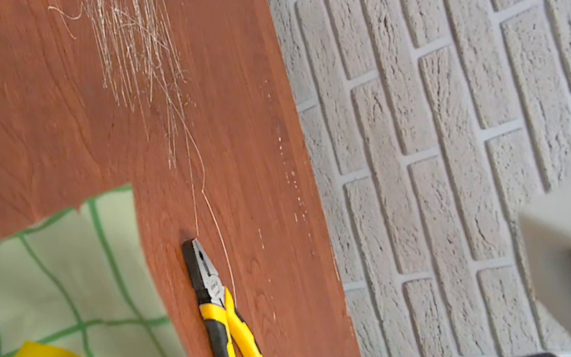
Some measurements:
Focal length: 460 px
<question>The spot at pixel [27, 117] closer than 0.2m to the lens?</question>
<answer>no</answer>
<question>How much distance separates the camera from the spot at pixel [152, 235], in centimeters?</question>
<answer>about 41.3cm</answer>
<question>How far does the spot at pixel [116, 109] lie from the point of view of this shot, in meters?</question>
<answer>about 0.420m</answer>
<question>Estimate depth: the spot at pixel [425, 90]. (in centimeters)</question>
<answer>about 71.9cm</answer>
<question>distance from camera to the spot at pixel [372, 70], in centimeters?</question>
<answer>about 75.0cm</answer>
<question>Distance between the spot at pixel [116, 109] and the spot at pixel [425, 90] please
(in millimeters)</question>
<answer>about 461mm</answer>
